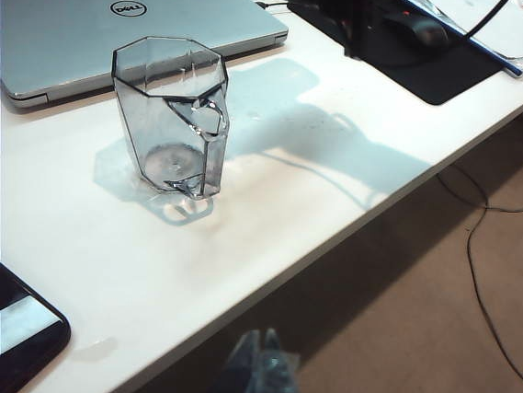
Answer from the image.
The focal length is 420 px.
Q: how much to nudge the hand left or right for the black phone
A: Left 149 millimetres
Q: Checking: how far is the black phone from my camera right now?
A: 247 millimetres
